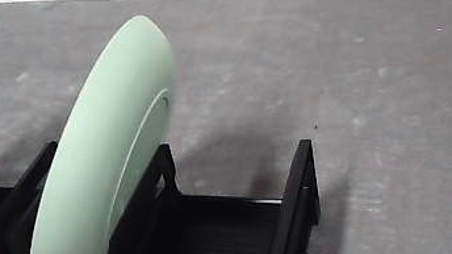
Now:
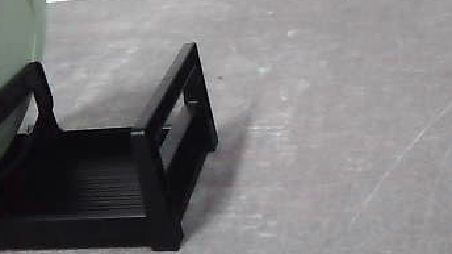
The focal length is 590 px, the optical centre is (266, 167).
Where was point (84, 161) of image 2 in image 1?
[202, 226]
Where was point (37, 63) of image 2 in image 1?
[165, 146]
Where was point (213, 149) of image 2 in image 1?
[316, 223]
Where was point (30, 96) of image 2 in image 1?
[160, 176]
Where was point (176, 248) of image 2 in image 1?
out of view
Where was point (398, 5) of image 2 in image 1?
out of view
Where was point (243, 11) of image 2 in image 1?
[332, 34]
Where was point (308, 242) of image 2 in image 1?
out of view
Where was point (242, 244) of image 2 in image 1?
out of view
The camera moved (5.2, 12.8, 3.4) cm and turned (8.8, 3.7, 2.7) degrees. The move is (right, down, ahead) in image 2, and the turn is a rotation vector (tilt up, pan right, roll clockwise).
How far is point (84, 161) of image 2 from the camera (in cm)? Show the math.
Match in image 1: (202, 226)
Lens distortion: small
Without the rotation = (202, 226) rotated by (-8.8, -3.7, -2.7) degrees = (166, 325)
Parallax in y = 325 - 161 = 164 px
Pixels from centre = 325 - 167 = 158 px
Depth = (focal length * move down - pixels from centre * move ahead) / parallax = (590 * 12.8 - 158 * 3.4) / 164 = (7552 - 537.2) / 164 = 7014.8 / 164 = 42.8 cm
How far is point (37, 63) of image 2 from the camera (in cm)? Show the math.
Match in image 1: (165, 146)
Lens distortion: small
Without the rotation = (165, 146) rotated by (-8.8, -3.7, -2.7) degrees = (126, 243)
Parallax in y = 243 - 63 = 180 px
Pixels from centre = 243 - 167 = 76 px
Depth = (focal length * move down - pixels from centre * move ahead) / parallax = (590 * 12.8 - 76 * 3.4) / 180 = (7552 - 258.4) / 180 = 7293.6 / 180 = 40.5 cm
